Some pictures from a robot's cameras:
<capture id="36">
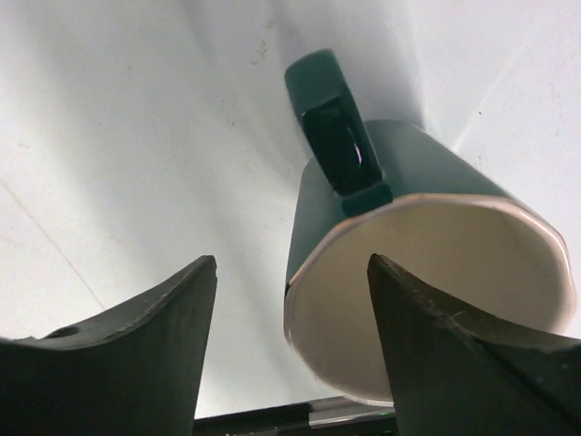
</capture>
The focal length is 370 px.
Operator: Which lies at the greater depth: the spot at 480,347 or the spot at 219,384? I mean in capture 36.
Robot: The spot at 219,384.
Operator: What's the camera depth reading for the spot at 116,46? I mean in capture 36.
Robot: 0.177m.
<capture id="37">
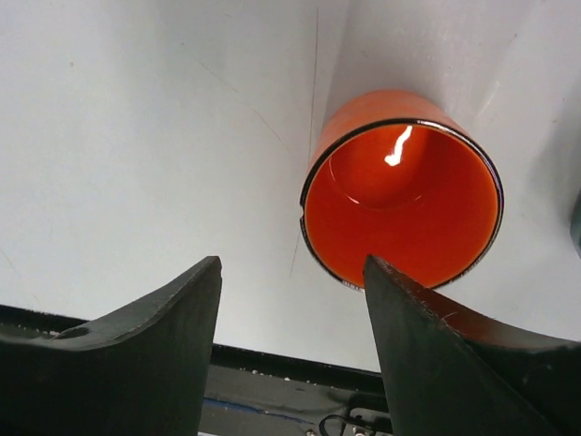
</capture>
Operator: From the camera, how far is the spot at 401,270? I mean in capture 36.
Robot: 0.121m.
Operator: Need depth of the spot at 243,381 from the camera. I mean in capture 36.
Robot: 0.302m.
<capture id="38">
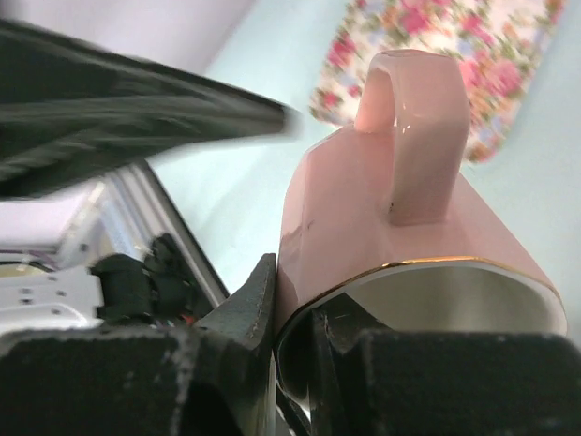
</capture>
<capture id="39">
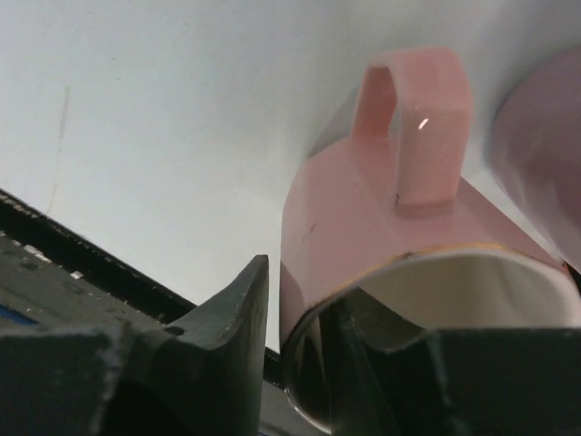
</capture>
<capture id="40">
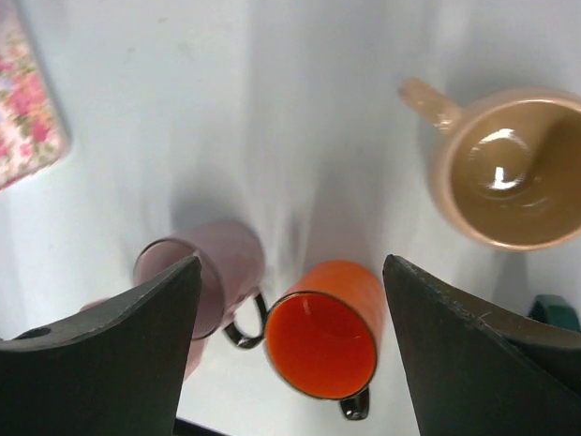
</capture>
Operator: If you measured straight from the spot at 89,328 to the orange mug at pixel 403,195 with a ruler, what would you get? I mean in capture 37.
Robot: 0.203m.
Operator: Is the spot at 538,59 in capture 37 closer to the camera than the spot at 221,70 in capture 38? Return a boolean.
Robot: True
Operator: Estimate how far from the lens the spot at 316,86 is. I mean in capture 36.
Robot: 0.097m.
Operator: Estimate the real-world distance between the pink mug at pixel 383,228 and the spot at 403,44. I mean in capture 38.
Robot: 0.375m.
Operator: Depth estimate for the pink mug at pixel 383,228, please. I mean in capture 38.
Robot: 0.092m.
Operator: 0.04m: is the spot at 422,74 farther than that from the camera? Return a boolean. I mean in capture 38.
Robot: True
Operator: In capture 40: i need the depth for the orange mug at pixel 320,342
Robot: 0.334m.
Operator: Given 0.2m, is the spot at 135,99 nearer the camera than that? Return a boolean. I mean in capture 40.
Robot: False
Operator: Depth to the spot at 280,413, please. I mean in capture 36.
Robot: 0.326m.
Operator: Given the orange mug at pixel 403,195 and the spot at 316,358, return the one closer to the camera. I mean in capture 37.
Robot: The orange mug at pixel 403,195.
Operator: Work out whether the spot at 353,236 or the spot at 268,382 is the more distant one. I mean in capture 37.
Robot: The spot at 268,382.
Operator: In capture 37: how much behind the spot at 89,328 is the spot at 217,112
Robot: 0.157m.
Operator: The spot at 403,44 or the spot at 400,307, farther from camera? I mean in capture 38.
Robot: The spot at 403,44.
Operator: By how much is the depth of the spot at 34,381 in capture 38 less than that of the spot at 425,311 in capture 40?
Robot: 0.072m.
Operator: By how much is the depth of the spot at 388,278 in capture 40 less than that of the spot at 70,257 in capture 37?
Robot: 0.168m.
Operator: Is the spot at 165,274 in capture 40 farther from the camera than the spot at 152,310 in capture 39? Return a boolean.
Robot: False
